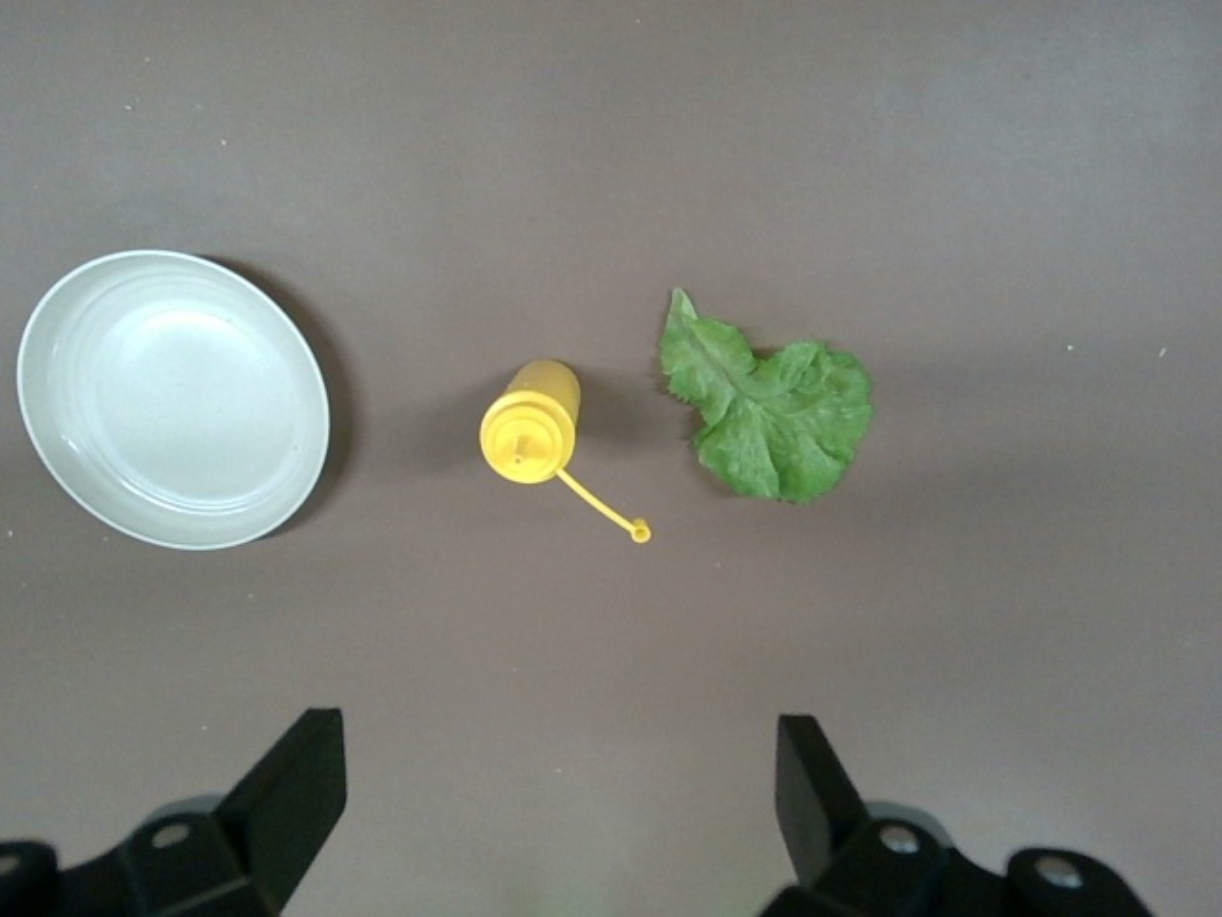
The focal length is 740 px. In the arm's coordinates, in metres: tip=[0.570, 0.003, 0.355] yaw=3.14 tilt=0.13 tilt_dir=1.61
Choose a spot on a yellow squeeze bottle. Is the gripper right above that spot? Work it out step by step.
Yellow squeeze bottle: at (527, 430)
Going straight down, the gripper lands at: (591, 423)
Error right in the image ~ -0.027 m
Error up in the image ~ 0.026 m
Image right, in the arm's axes = (cos(yaw), sin(yaw)) = (cos(3.14), sin(3.14)) = (-1.000, 0.002)
Image up, in the arm's axes = (-sin(yaw), cos(yaw)) = (-0.002, -1.000)
Move = error right * image right + error up * image up = -0.027 * (-1.000, 0.002) + 0.026 * (-0.002, -1.000) = (0.027, -0.026) m
Goal = tip + move = (0.570, 0.003) + (0.027, -0.026) = (0.597, -0.023) m
Distance to move = sqrt(0.027**2 + (-0.026)**2) = 0.037 m
Lined up (within 0.02 m)? 0.037 >= 0.02, so no
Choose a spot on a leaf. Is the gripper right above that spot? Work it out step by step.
Leaf: at (787, 415)
Going straight down, the gripper lands at: (591, 423)
Error right in the image ~ 0.134 m
Error up in the image ~ 0.005 m
Image right, in the arm's axes = (cos(yaw), sin(yaw)) = (cos(3.14), sin(3.14)) = (-1.000, 0.002)
Image up, in the arm's axes = (-sin(yaw), cos(yaw)) = (-0.002, -1.000)
Move = error right * image right + error up * image up = 0.134 * (-1.000, 0.002) + 0.005 * (-0.002, -1.000) = (-0.134, -0.005) m
Goal = tip + move = (0.570, 0.003) + (-0.134, -0.005) = (0.436, -0.002) m
Distance to move = sqrt((-0.134)**2 + (-0.005)**2) = 0.134 m
Lined up (within 0.02 m)? 0.134 >= 0.02, so no
